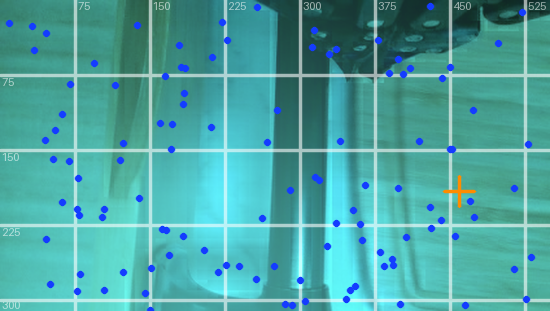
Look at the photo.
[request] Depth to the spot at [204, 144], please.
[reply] 226 mm.
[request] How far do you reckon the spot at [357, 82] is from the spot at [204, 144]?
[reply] 94 mm.
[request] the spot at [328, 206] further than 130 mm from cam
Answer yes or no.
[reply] Yes.
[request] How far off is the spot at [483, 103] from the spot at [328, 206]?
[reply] 106 mm.
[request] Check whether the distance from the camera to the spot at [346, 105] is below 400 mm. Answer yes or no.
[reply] Yes.
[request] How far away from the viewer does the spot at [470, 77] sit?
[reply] 229 mm.
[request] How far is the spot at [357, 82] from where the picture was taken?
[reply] 230 mm.
